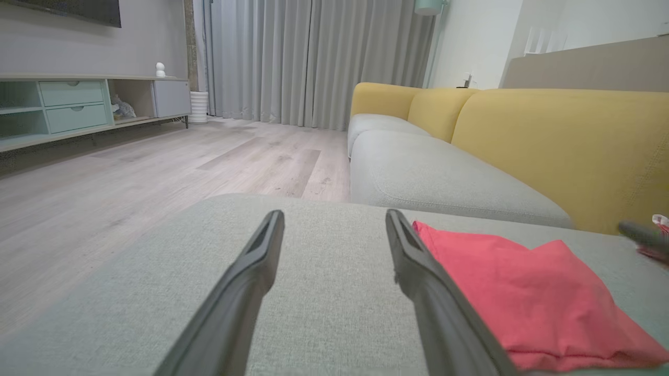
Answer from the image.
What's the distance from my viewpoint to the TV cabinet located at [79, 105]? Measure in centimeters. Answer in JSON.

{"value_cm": 149.9}

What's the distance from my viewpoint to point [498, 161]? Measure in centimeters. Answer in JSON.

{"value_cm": 108.4}

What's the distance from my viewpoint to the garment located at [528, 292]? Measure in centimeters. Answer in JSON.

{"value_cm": 23.6}

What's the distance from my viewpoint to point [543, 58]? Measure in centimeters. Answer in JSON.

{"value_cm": 129.0}

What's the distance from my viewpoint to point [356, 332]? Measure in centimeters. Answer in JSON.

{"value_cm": 21.8}

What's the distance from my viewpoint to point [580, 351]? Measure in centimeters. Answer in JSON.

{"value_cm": 20.3}

